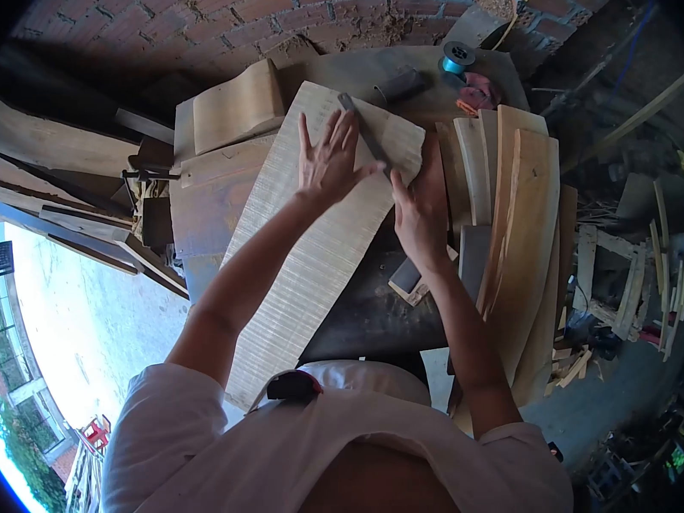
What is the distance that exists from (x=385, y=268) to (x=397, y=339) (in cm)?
15.5

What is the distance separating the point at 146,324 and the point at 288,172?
1.767 m

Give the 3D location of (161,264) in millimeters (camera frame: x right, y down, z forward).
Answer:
(-724, 30, 873)

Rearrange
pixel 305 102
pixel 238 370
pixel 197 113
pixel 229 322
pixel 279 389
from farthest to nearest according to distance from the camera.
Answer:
1. pixel 238 370
2. pixel 197 113
3. pixel 305 102
4. pixel 229 322
5. pixel 279 389

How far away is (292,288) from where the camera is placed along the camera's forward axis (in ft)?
1.622

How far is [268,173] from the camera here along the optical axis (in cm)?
44.3

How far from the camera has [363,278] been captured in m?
0.525

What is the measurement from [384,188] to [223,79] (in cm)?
86.1

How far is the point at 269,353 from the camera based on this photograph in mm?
550

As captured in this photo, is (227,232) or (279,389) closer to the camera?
(279,389)

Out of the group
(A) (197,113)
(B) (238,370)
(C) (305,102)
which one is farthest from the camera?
(B) (238,370)

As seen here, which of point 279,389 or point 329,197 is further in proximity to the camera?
point 329,197

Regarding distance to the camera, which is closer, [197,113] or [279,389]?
[279,389]

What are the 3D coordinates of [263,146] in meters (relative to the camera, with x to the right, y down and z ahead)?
(-0.162, -0.225, 0.490)

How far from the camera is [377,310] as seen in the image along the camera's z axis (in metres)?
0.527

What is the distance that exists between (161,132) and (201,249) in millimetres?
501

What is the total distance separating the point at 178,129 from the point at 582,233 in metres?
1.814

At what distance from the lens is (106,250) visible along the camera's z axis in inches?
44.70

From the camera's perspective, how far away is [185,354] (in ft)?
0.700

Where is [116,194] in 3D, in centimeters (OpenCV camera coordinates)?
(-104.8, -28.9, 85.8)

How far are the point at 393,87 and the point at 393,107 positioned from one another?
1.78 inches

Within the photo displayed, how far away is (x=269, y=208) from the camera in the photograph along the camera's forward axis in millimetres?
460

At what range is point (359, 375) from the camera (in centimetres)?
41.6
